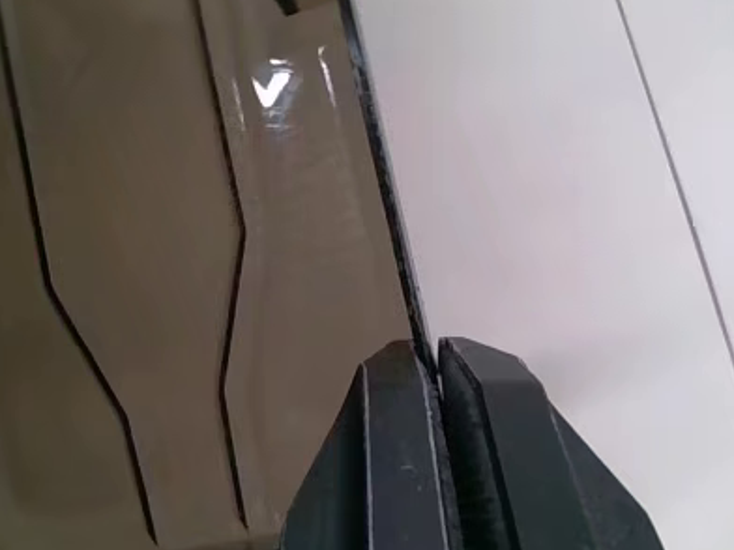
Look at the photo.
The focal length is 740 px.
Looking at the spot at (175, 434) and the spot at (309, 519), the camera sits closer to the spot at (309, 519).
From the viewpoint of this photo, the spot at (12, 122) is 13.5 cm away.
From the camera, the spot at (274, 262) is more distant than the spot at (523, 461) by 6.9 cm.
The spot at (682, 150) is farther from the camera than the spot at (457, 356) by 16.3 cm.
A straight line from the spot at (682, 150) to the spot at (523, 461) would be 20.9 cm long.
